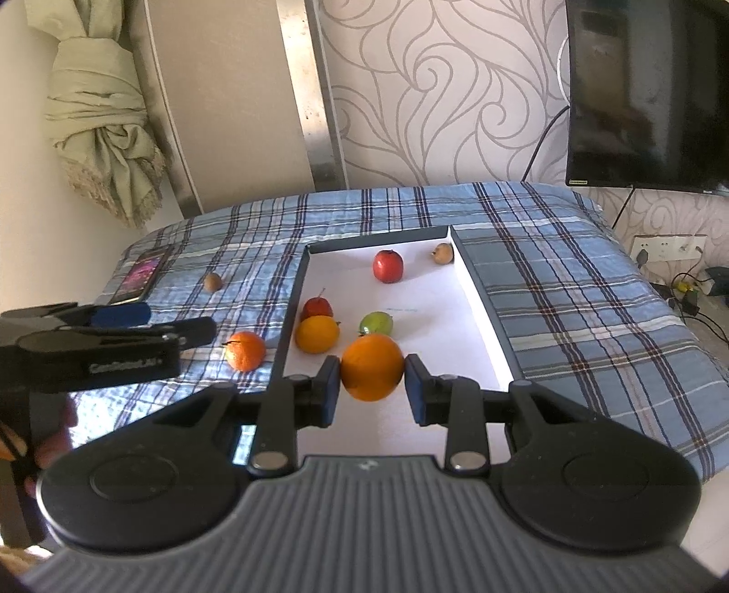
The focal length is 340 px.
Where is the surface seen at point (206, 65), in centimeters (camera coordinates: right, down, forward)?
(-31.6, -41.5, 50.3)

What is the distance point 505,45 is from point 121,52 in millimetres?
755

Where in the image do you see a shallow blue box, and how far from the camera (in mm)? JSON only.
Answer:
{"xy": [483, 301], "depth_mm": 278}

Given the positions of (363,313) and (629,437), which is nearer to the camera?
(629,437)

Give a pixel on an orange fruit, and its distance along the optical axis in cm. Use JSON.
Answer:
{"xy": [317, 334], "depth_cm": 28.8}

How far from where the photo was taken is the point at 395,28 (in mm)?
493

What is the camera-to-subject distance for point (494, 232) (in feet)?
1.41

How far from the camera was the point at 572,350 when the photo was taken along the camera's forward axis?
253 millimetres

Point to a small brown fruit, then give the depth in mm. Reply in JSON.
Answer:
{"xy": [443, 253], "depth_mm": 375}

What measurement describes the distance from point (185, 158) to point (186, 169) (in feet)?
0.08

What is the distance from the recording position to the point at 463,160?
2.111 feet

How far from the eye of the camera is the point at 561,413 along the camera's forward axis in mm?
69

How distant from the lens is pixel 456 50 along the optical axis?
1.671 feet

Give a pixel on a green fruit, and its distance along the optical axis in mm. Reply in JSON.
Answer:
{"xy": [376, 323], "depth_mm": 286}

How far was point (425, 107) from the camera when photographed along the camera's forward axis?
585 millimetres

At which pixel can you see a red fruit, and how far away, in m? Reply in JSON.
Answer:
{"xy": [388, 266], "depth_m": 0.356}

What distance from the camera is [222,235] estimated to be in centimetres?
53.5

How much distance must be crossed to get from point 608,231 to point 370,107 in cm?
48.3

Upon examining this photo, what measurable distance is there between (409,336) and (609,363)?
18.4 cm

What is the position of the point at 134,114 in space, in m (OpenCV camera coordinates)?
(-0.475, -0.335, 0.499)

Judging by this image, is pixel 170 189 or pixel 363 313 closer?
pixel 363 313

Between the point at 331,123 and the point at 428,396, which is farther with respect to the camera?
the point at 331,123
